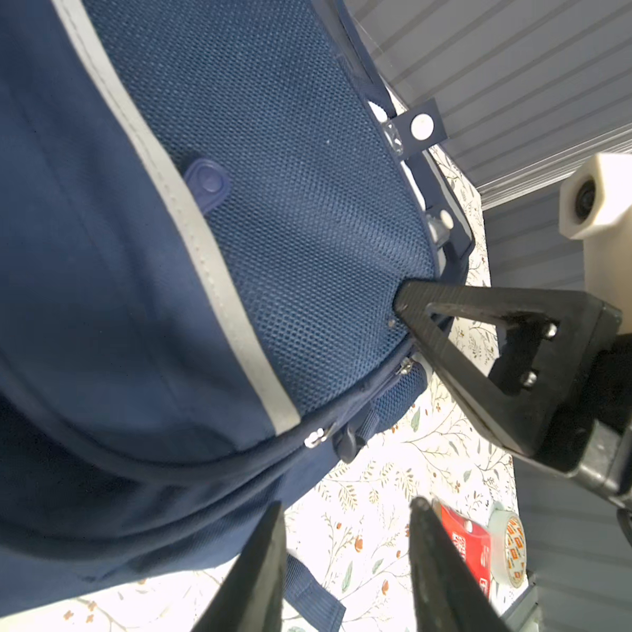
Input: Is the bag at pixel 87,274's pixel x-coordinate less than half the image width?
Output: yes
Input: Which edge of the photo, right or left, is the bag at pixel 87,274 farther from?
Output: right
